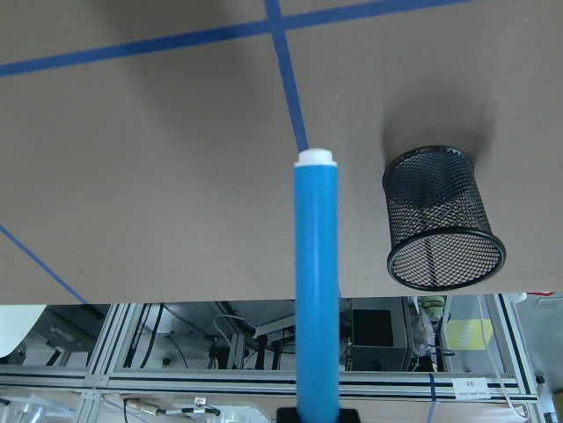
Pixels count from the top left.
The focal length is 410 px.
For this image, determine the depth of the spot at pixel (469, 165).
14.5 in from the camera.

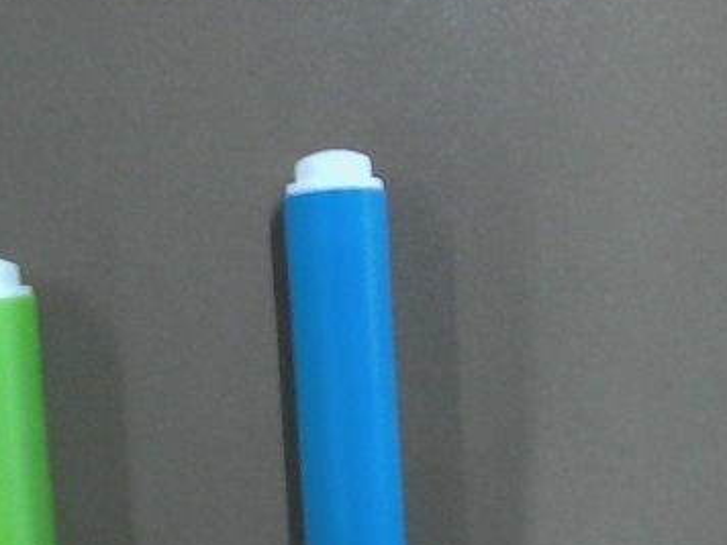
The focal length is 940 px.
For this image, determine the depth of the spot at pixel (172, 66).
6.1 in from the camera.

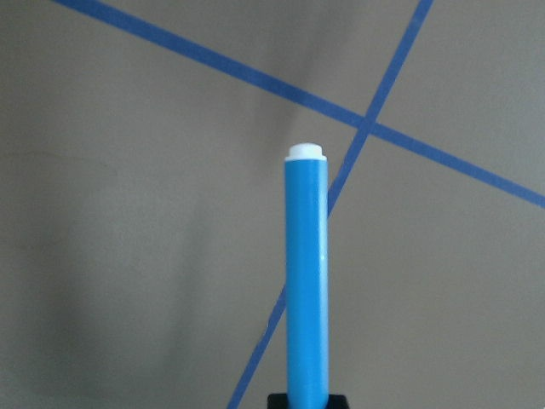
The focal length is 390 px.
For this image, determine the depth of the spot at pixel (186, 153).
10.6 in from the camera.

